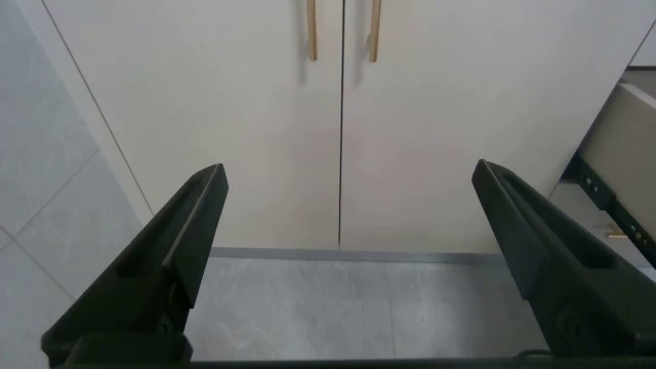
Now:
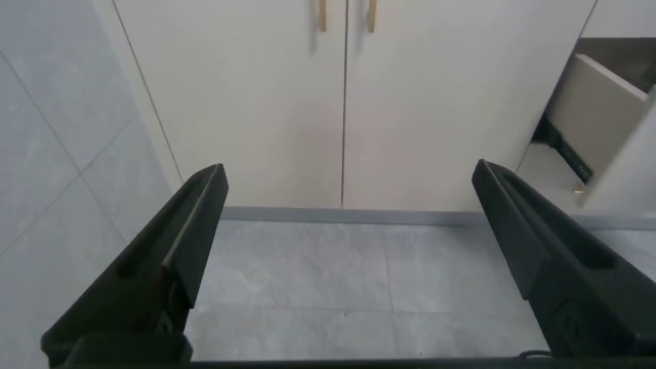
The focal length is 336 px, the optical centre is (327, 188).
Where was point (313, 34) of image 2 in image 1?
[302, 62]
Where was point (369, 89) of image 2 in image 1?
[370, 124]
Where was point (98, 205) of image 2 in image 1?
[41, 273]
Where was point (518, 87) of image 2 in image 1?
[548, 122]
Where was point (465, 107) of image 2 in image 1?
[485, 143]
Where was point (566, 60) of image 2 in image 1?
[610, 91]
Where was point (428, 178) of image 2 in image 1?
[439, 219]
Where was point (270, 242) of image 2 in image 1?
[258, 284]
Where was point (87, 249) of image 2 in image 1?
[23, 332]
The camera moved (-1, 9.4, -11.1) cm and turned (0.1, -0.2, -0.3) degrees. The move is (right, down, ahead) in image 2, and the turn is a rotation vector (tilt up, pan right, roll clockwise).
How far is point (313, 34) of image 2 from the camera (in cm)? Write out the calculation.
Match in image 1: (302, 62)
Lens distortion: small
With the camera's turn undone = (302, 62) rotated by (-0.1, 0.2, 0.3) degrees = (304, 63)
Shift in y = 63 - 34 = 29 px
Pixels from centre = 63 - 188 = -125 px
Depth = (focal length * move down - pixels from centre * move ahead) / shift = (336 * 9.4 - (-125) * (-11.1)) / 29 = (3158.4 - 1387.5) / 29 = 1770.9 / 29 = 61.1 cm
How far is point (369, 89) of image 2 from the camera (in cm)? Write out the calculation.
Match in image 1: (370, 124)
Lens distortion: small
With the camera's turn undone = (370, 124) rotated by (-0.1, 0.2, 0.3) degrees = (372, 125)
Shift in y = 125 - 89 = 36 px
Pixels from centre = 125 - 188 = -63 px
Depth = (focal length * move down - pixels from centre * move ahead) / shift = (336 * 9.4 - (-63) * (-11.1)) / 36 = (3158.4 - 699.3) / 36 = 2459.1 / 36 = 68.3 cm
